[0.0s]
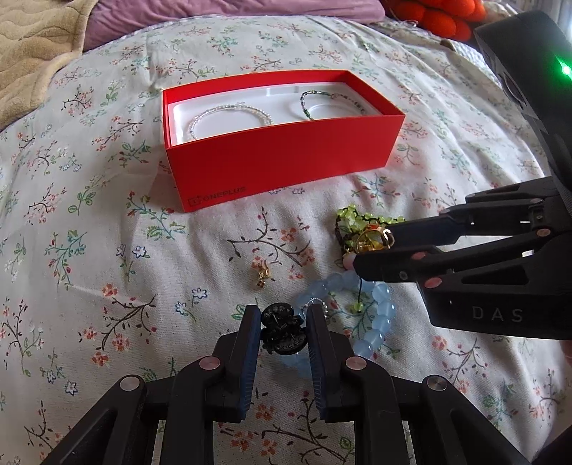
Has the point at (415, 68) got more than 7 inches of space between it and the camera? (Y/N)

Y.

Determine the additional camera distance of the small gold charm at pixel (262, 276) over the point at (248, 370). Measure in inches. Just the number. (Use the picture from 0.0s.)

3.1

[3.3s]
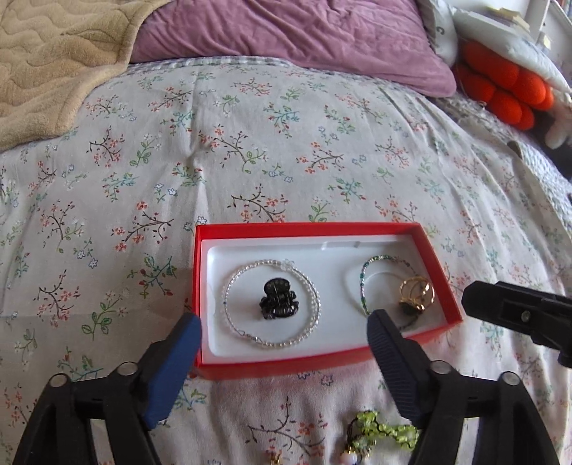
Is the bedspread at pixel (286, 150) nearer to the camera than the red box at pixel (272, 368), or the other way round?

red box

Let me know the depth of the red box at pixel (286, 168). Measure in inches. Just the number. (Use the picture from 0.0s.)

7.2

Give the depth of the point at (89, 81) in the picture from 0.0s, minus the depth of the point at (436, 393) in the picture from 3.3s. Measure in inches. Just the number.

7.5

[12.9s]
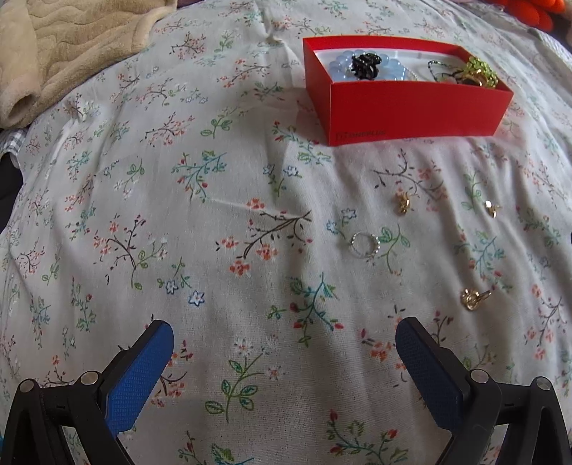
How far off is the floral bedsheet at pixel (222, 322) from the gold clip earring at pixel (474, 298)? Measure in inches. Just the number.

6.1

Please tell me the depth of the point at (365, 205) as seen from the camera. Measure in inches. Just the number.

6.7

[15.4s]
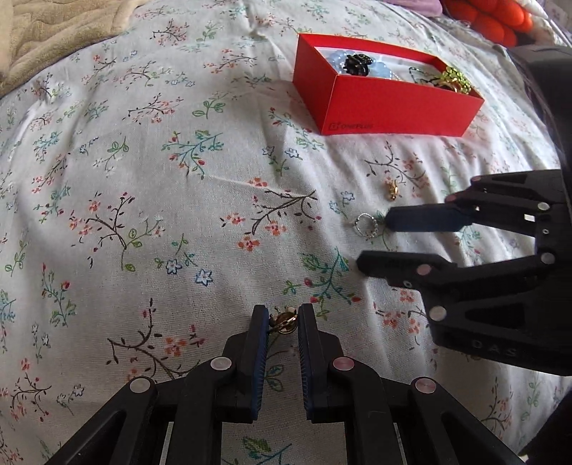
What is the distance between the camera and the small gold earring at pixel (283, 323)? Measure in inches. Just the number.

4.9

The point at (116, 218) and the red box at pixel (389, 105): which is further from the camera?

red box at pixel (389, 105)

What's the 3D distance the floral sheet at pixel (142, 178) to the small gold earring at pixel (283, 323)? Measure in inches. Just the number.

5.4

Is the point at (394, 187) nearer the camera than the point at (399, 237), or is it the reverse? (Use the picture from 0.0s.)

point at (399, 237)

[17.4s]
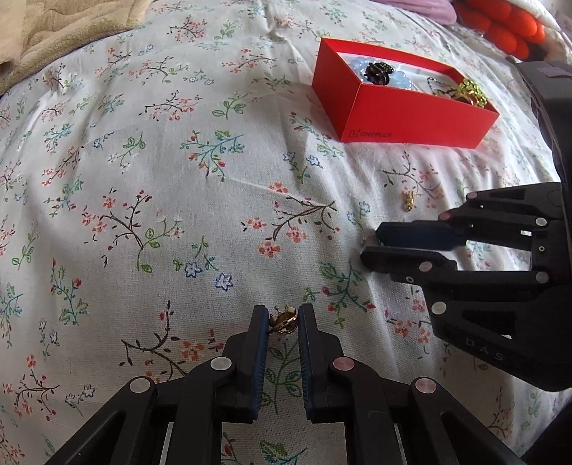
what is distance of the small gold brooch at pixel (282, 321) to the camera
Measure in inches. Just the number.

4.9

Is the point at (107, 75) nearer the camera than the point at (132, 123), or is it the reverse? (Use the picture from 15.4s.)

point at (132, 123)

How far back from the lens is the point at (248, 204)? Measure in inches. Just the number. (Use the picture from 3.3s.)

10.0

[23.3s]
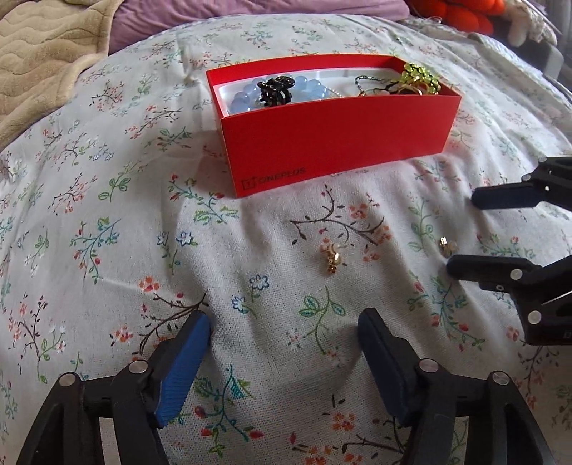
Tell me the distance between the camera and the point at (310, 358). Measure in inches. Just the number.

4.3

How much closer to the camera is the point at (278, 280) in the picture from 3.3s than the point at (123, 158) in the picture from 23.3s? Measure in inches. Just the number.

1.1

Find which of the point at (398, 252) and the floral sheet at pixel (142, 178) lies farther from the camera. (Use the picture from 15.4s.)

floral sheet at pixel (142, 178)

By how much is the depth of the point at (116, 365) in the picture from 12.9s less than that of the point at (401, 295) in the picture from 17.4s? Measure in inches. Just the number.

2.9

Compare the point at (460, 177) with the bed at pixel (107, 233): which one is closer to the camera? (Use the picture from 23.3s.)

bed at pixel (107, 233)

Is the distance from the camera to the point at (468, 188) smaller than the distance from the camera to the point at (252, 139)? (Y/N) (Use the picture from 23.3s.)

N.

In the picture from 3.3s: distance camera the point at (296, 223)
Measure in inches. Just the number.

7.3

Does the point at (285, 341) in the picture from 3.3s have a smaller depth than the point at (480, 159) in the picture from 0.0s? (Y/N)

Y.

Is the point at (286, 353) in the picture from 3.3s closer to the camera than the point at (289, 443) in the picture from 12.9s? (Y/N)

N.

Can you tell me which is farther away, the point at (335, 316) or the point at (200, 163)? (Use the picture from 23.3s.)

point at (200, 163)

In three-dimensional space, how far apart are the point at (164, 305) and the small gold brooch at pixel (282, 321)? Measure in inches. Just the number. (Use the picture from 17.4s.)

2.5

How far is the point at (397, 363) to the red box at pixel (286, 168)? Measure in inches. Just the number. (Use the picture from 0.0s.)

5.9

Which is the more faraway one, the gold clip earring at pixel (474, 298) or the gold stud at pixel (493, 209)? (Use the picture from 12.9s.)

gold stud

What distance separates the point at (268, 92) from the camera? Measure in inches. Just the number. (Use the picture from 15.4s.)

8.5

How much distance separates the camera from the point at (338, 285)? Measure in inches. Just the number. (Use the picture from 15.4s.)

5.7

